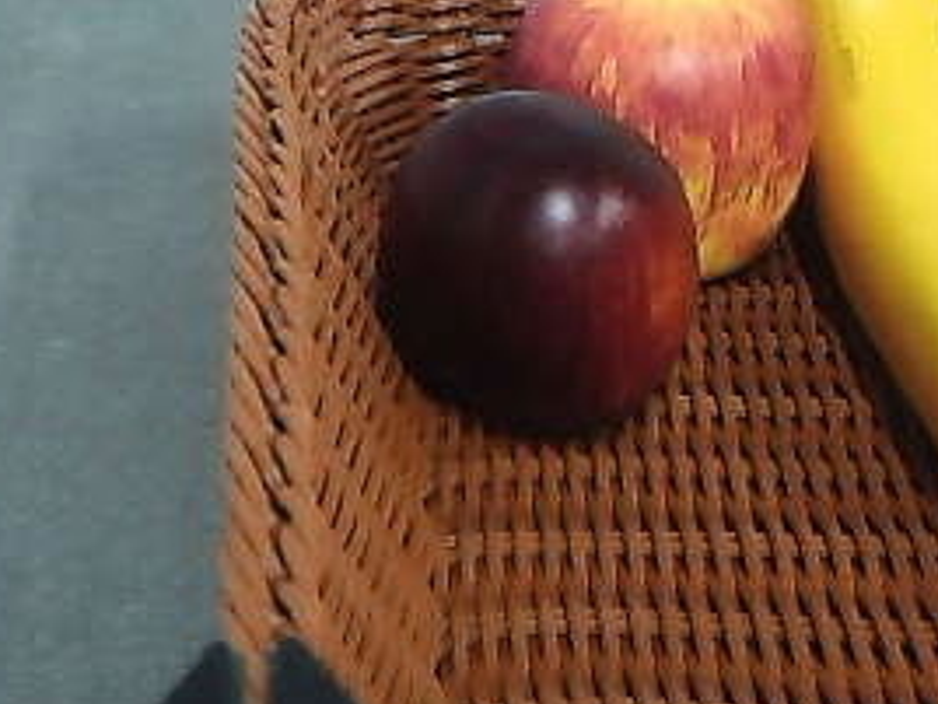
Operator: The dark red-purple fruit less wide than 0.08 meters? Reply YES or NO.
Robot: YES
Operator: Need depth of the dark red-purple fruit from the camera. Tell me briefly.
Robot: 0.29 meters or so.
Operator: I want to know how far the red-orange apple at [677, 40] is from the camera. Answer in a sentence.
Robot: The red-orange apple at [677, 40] sits about 0.33 meters away.
